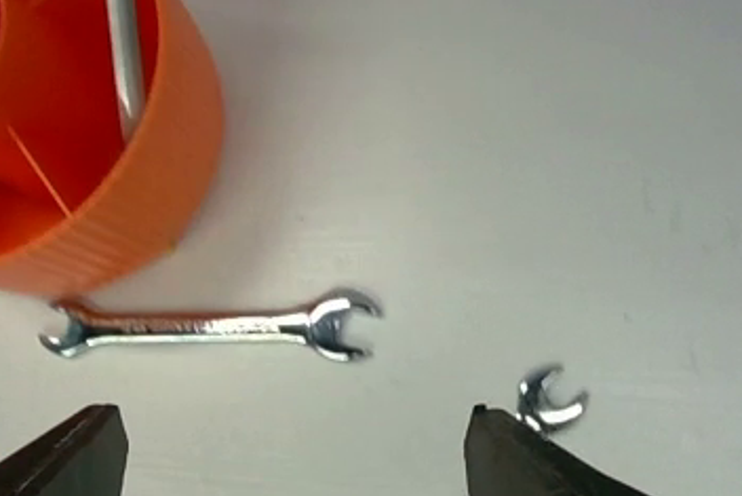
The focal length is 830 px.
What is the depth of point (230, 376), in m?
0.350
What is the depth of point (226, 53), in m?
0.371
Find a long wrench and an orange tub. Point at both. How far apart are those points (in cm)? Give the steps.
Long wrench: at (216, 328), depth ≈ 35.3 cm
Orange tub: at (5, 83), depth ≈ 26.6 cm
Offset across the image ≈ 10.0 cm
Depth offset = 35.3 - 26.6 = 8.7 cm
Total distance = √(offset across the image² + depth offset²) = √(10.0² + 8.7²) = 13.3 cm
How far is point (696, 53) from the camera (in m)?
0.326
